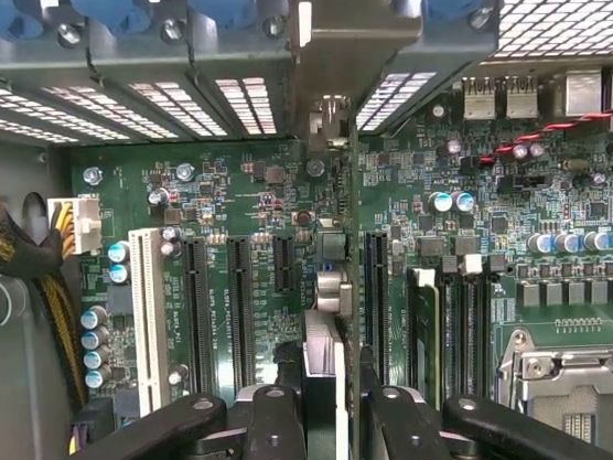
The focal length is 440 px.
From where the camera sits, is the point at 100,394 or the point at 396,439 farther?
the point at 100,394

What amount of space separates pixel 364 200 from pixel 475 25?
0.114 m

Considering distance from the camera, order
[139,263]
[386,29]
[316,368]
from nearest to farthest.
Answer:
[386,29]
[316,368]
[139,263]

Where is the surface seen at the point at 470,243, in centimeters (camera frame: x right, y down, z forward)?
(7.3, 0.6, 19.5)

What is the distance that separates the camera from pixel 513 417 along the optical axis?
0.317ft

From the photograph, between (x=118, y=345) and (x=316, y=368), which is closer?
(x=316, y=368)

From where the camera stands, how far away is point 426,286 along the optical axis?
0.590 feet

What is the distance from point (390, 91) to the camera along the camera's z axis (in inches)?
4.64

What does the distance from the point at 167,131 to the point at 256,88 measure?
0.069 m

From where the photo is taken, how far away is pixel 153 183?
19.4 centimetres

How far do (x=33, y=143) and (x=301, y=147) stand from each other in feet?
0.360

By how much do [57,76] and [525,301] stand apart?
0.643ft

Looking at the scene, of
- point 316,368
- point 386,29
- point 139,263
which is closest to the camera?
point 386,29

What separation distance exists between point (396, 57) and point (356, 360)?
0.075 m

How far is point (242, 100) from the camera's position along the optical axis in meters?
0.123

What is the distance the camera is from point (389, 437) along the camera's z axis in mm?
87

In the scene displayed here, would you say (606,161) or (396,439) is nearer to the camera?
(396,439)

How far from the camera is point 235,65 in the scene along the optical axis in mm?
92

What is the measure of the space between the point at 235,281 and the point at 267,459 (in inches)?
4.86

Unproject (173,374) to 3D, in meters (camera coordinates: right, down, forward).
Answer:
(-0.059, 0.064, 0.190)

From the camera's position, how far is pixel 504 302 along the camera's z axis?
0.202 metres

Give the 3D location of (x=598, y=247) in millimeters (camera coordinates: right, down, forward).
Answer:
(129, 8, 193)

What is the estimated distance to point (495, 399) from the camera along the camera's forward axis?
203 mm
